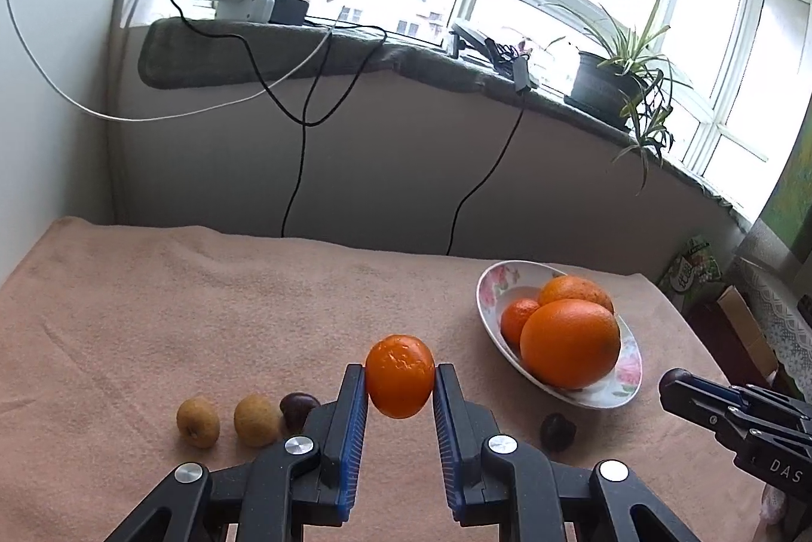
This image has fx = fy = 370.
The estimated distance from the small orange mandarin at (400, 375) to the pink cloth at (169, 314) is 20.8 cm.
To fit around the small orange mandarin, the fingers should spread 2.2 cm.
Between the potted plant and the pink cloth, the one more in the foreground is the pink cloth.
